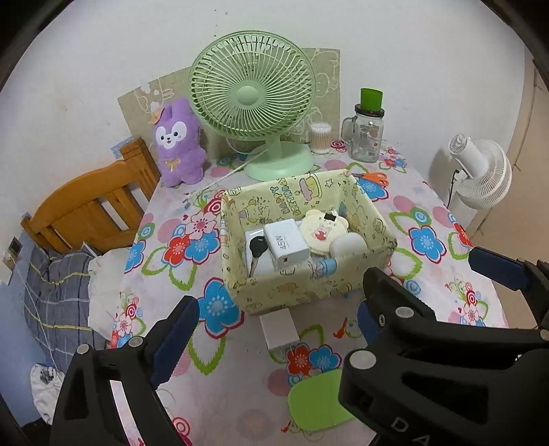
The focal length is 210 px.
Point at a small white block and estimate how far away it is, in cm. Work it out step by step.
Location: (279, 329)
Edge pixels: (263, 333), (294, 324)
Size in pixels = sqrt((294 - 263)^2 + (333 - 324)^2) = 32 px
Actual size ≈ 3.9 cm
Depth = focal length * actual size / size in pixels = 210 * 3.9 / 32 = 25.6 cm
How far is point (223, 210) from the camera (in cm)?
27.0
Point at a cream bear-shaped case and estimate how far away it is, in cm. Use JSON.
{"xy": [323, 228], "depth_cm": 30.4}
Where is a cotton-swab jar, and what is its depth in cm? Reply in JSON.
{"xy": [321, 137], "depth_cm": 47.8}
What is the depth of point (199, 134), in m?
0.455
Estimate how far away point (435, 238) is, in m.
0.317
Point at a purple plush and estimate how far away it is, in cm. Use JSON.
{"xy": [178, 144], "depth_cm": 42.2}
